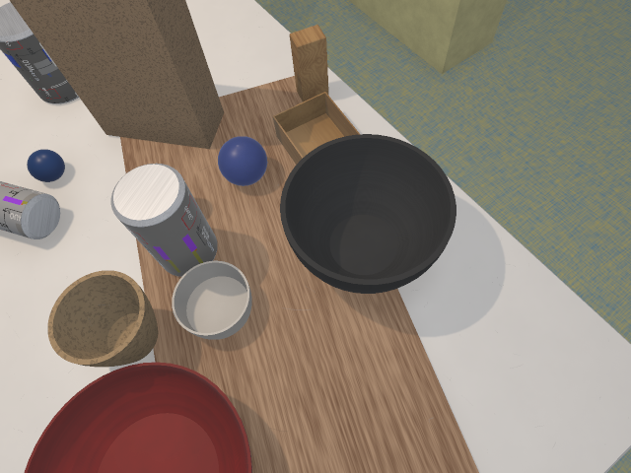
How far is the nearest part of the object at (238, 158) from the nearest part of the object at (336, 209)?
~6.6 cm
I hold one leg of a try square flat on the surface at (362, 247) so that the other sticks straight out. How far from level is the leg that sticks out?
~90 degrees
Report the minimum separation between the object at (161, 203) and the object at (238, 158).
~5.4 cm
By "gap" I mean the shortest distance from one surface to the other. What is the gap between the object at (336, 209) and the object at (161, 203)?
~8.1 cm
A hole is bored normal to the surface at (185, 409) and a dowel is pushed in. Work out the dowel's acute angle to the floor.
~55 degrees
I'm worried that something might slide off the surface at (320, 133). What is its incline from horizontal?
~0 degrees
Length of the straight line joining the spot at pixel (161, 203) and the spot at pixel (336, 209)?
~19.3 cm
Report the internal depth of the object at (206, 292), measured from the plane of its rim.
~2.9 cm
